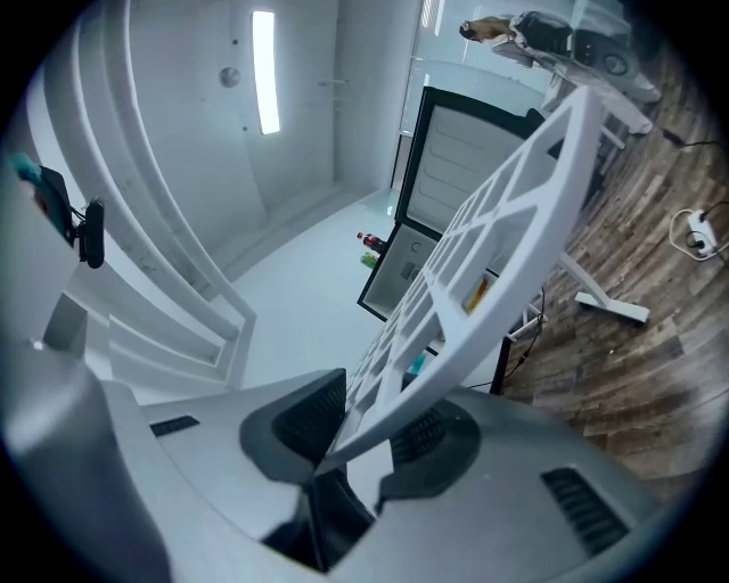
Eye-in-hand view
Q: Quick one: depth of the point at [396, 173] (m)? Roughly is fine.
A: The point at [396, 173] sits about 2.33 m away.
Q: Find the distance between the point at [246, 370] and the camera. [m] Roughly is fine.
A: Roughly 1.04 m.
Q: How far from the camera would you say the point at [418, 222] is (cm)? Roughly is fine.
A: Depth: 53 cm.
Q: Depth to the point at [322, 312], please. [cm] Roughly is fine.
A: It's 132 cm away.
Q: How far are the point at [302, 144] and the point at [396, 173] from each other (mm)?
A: I'd say 1446 mm.
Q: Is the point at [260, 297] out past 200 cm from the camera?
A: No.
